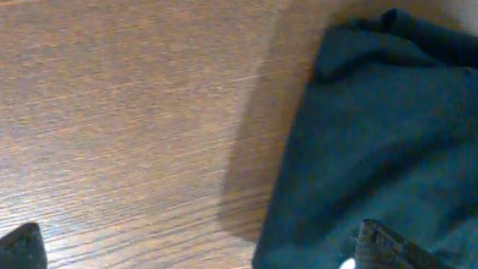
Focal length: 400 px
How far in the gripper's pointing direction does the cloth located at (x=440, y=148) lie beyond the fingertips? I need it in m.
0.119
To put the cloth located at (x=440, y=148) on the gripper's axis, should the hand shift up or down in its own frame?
down
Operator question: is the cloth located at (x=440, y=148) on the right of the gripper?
Yes.
